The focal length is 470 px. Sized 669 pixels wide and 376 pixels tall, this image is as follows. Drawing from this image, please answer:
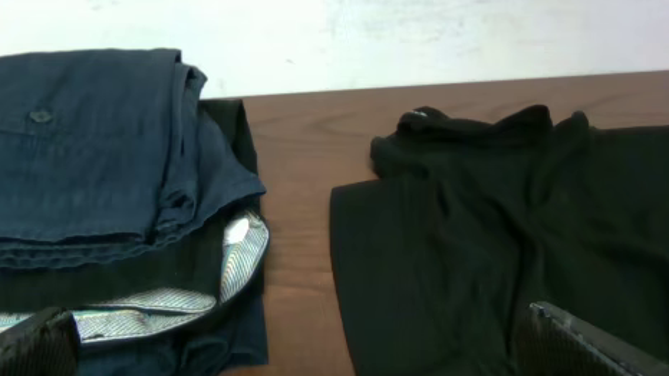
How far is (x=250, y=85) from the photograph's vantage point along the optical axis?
0.58 metres

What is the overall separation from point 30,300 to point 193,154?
4.98 inches

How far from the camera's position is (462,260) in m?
0.34

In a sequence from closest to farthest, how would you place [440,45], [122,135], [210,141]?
[122,135] < [210,141] < [440,45]

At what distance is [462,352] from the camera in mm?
281

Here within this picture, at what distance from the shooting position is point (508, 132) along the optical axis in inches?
18.69

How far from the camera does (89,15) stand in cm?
50.8

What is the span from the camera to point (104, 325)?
0.761 ft

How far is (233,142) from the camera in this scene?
15.22 inches

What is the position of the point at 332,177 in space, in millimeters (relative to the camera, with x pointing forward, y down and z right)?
(440, -11, -3)

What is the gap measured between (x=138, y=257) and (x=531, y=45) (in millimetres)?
545

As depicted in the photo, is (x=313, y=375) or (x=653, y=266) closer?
(x=313, y=375)

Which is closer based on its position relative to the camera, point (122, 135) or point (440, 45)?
point (122, 135)

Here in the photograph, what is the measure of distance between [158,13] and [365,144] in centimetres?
28.6

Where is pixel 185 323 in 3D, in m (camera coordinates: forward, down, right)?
(0.241, 0.071, -0.078)

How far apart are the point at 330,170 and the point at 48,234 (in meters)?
0.26

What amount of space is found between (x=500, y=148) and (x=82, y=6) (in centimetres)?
48.1

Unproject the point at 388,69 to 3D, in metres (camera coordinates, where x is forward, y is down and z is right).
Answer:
(0.598, -0.152, 0.068)

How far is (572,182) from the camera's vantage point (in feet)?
1.38

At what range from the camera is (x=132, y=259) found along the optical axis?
0.26 m

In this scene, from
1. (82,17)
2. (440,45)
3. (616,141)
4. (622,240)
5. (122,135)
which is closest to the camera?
(122,135)

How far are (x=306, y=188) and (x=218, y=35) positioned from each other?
247mm

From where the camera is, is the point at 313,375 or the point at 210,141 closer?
the point at 313,375
